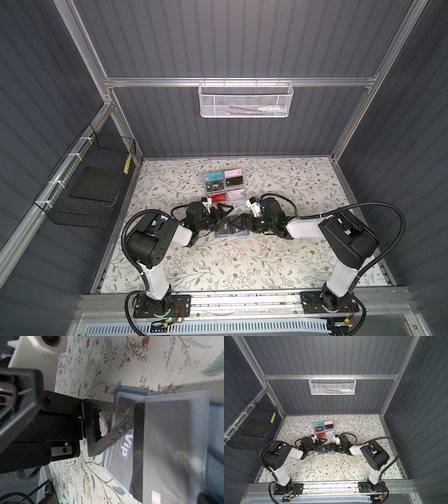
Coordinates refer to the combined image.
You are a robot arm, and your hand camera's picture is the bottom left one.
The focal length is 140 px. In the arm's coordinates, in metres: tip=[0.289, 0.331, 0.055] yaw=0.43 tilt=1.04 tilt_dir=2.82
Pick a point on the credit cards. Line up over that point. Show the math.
Credit cards: pixel (165, 446)
Going straight down, the gripper lands at: (159, 491)
Offset right in the image ≈ 0.010 m
Offset up in the image ≈ 0.034 m
Image right, in the arm's axes = (cos(yaw), sin(yaw)) = (cos(0.43), sin(0.43)) = (0.909, 0.417)
Image up, in the arm's axes = (-sin(yaw), cos(yaw)) = (-0.417, 0.909)
Move = offset right * image right + offset up * image up = 0.010 * (0.909, 0.417) + 0.034 * (-0.417, 0.909) = (-0.005, 0.035) m
Target = tip + move = (0.289, 0.331) + (-0.005, 0.035) = (0.284, 0.366) m
Length of the move = sqrt((-0.005)^2 + 0.035^2) = 0.035 m
Already lined up (within 0.02 m)? 0.035 >= 0.02, so no
